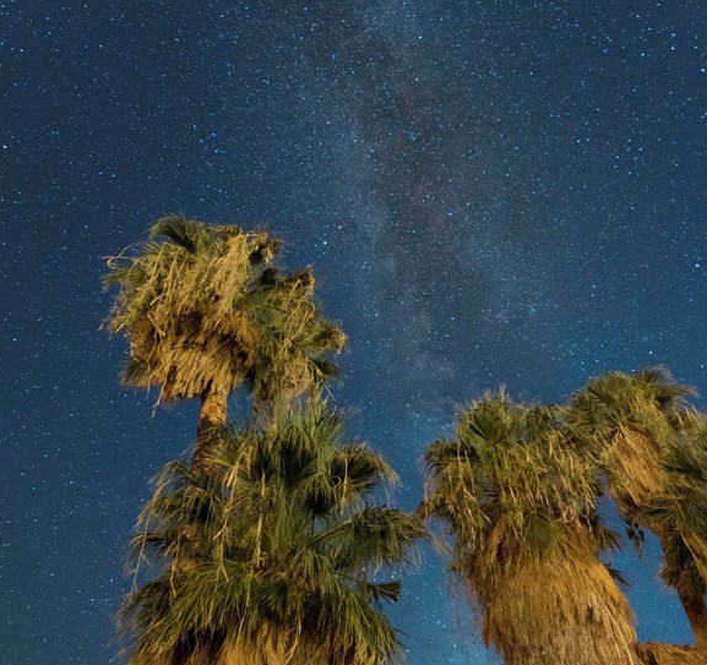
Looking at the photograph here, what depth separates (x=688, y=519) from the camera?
11.5 meters

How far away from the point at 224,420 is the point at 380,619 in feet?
14.9

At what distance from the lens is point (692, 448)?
11851 millimetres

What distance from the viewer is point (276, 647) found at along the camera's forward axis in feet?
22.2

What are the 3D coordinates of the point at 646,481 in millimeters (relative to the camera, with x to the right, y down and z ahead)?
(6867, 3512, 13670)

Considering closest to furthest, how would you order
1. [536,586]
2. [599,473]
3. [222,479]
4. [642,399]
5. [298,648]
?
[298,648]
[222,479]
[536,586]
[599,473]
[642,399]

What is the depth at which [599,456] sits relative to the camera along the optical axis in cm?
1293

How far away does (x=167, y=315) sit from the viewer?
1072cm

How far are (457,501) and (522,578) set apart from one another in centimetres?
183

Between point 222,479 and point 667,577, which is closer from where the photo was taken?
point 222,479

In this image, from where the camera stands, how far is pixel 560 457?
11.2 m

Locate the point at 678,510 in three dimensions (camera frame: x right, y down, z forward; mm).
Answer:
(6498, 3561, 11639)

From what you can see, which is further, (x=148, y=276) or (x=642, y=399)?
(x=642, y=399)

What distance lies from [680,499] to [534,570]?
386cm

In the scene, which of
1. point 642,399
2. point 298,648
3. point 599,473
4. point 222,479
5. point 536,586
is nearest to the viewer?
point 298,648

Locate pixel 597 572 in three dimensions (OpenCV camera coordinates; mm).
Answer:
(4241, 4182, 10136)

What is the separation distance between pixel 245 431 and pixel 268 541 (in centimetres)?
167

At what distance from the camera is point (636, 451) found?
14.0 meters

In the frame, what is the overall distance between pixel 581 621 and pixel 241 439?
243 inches

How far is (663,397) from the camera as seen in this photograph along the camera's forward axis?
624 inches

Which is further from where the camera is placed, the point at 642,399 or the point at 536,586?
the point at 642,399

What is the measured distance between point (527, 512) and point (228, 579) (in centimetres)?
595

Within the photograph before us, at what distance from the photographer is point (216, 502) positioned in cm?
825
